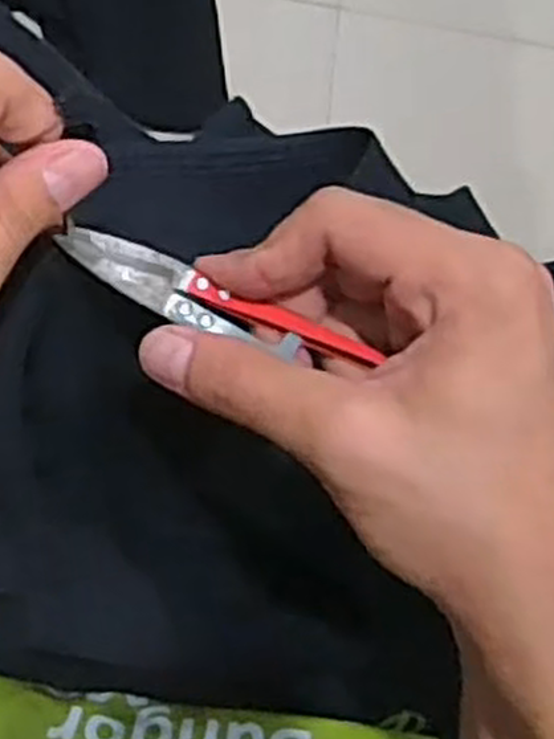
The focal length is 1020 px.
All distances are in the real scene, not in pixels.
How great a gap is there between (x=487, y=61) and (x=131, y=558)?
676 mm

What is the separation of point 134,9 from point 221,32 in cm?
7.5

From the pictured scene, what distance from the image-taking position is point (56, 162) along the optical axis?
26.9 cm

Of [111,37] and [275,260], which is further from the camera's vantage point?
[111,37]

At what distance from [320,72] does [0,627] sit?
0.644 m

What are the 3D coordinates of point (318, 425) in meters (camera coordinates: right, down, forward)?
(0.010, 0.014, 0.250)

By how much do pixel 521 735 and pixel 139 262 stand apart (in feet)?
0.539

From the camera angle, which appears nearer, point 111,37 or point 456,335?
point 456,335

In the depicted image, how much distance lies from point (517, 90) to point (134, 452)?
68.2 centimetres

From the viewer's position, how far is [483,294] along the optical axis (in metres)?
0.251

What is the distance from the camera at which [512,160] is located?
92.2 cm

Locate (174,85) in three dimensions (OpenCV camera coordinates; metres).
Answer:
(-0.085, -0.233, 0.834)

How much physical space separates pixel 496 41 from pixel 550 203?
147 mm

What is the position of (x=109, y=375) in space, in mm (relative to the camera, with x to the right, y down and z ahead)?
(-53, 2, 316)

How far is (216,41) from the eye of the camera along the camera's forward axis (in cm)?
84.7

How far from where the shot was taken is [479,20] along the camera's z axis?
0.896 m

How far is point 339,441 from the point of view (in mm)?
248

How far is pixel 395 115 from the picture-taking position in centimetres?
90.2

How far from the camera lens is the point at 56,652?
37.0 centimetres

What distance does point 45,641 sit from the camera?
0.365 m
